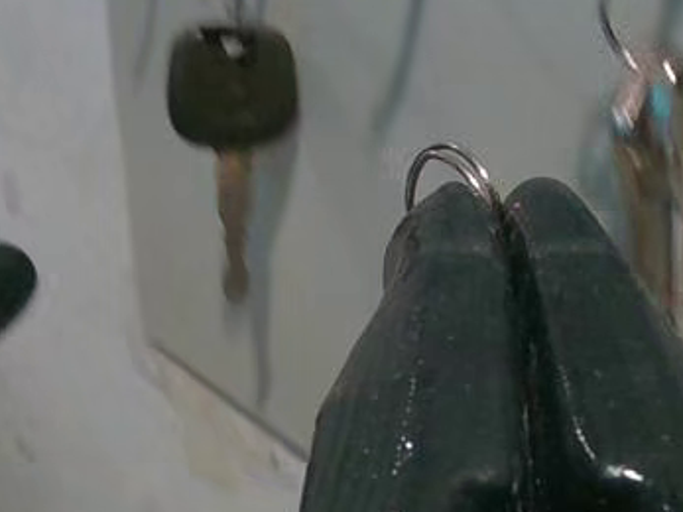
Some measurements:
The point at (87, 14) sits 0.301 m from the camera.
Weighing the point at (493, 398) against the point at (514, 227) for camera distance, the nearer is the point at (493, 398).
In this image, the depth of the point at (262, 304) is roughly 0.249 m.
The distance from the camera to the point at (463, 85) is 0.157 m.
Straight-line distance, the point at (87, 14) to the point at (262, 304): 0.135 m.
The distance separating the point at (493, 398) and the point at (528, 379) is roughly 0.006 m.
